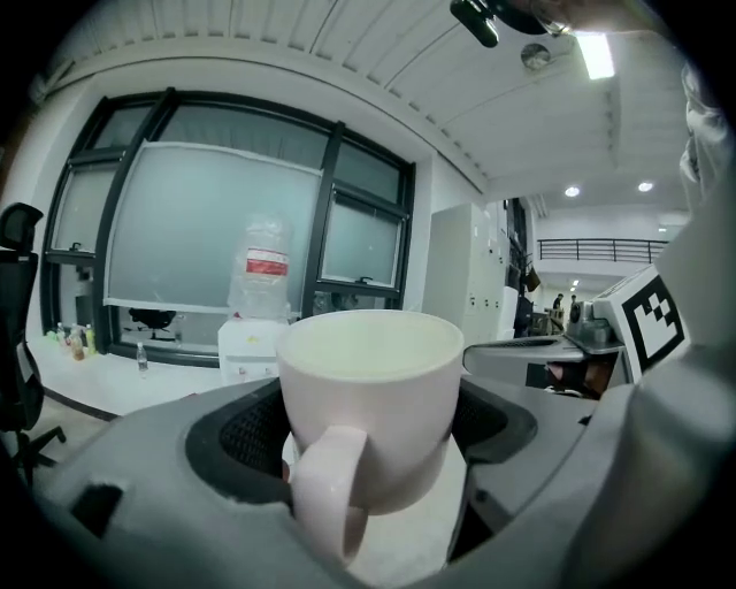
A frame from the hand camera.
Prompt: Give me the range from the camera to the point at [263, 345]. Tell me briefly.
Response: About 0.61 m.

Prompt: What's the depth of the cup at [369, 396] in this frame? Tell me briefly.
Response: About 0.05 m.

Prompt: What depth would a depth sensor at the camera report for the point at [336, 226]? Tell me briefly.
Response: The point at [336, 226] sits about 1.37 m away.

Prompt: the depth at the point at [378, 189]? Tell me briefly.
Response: Somewhere near 1.62 m.

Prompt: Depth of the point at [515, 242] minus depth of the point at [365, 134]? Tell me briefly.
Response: Approximately 2.36 m.

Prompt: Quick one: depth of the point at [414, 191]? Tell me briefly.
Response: It's 1.66 m away.

